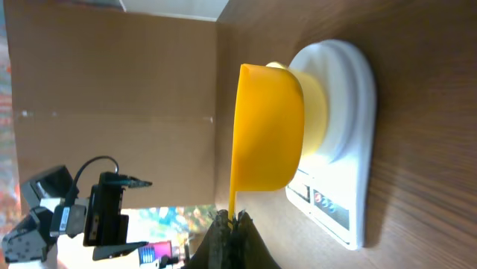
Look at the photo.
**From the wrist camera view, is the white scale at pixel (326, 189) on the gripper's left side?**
No

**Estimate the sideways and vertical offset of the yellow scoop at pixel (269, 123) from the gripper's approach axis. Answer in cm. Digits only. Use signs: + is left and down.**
[-1.4, -3.3]

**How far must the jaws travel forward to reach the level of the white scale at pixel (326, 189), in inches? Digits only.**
6.1

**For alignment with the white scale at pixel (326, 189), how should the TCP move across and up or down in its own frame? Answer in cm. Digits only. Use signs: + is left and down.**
[-10.3, 10.2]

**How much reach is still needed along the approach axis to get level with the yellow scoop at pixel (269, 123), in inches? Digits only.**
0.8

